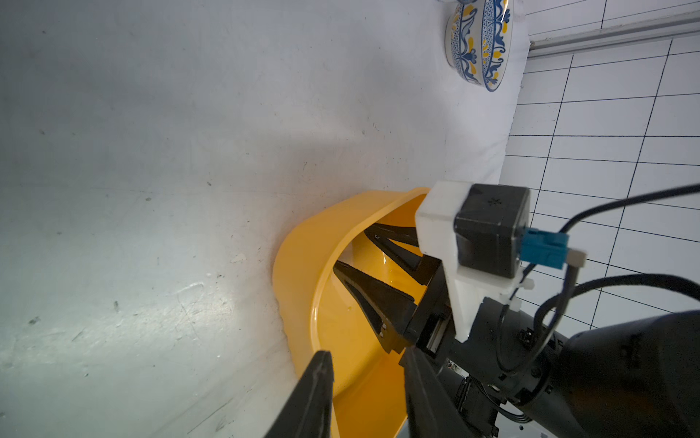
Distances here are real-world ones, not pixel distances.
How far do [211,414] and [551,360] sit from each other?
0.236 metres

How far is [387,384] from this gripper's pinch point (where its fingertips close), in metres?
0.240

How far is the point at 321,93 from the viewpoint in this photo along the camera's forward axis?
0.184m

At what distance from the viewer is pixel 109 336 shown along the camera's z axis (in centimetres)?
12.1

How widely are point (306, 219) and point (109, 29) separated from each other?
5.33 inches

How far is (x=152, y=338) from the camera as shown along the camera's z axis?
0.135 metres

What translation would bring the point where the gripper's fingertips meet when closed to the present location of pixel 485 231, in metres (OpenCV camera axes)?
(0.056, -0.045, 0.013)

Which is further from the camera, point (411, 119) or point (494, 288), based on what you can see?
point (411, 119)

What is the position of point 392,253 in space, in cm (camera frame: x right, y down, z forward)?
(3.2, 3.0, 22.5)

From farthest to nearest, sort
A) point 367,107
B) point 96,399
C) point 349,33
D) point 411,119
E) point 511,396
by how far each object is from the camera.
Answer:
point 411,119 → point 367,107 → point 349,33 → point 511,396 → point 96,399

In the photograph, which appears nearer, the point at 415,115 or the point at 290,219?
the point at 290,219

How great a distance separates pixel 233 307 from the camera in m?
0.167

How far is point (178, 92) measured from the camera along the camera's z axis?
120mm

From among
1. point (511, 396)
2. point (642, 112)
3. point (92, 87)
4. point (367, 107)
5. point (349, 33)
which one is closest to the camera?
point (92, 87)

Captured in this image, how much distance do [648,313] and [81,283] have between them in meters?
0.838

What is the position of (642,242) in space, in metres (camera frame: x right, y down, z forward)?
(0.596, 0.047, 0.514)

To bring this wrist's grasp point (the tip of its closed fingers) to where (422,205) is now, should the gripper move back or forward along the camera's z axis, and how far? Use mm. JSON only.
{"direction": "forward", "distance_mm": 31}

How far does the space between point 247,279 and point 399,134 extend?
0.672 ft

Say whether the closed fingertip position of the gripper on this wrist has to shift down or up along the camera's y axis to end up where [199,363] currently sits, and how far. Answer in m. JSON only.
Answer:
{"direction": "down", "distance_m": 0.037}

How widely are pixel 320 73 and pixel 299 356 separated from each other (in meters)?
0.193

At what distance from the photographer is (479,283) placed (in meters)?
0.122

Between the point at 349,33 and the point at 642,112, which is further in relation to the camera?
the point at 642,112

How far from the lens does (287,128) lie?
16.8 cm

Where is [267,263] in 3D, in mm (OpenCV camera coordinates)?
(-66, 31, 179)

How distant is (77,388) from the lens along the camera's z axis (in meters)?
0.116

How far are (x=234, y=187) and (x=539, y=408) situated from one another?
0.237m

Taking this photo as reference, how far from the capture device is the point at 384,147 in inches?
10.11
